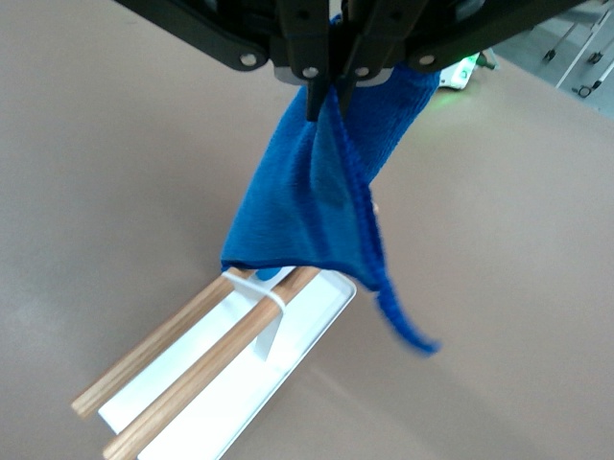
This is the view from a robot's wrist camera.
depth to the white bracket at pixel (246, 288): 27 centimeters
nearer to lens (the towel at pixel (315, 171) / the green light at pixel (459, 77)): The towel
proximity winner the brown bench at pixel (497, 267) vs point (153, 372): Point (153, 372)
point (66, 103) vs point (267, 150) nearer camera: Point (267, 150)
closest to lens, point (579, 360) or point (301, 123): Point (301, 123)
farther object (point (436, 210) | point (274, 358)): Point (436, 210)
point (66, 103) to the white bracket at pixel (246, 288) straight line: 40 centimeters
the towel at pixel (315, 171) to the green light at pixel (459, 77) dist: 56 centimeters
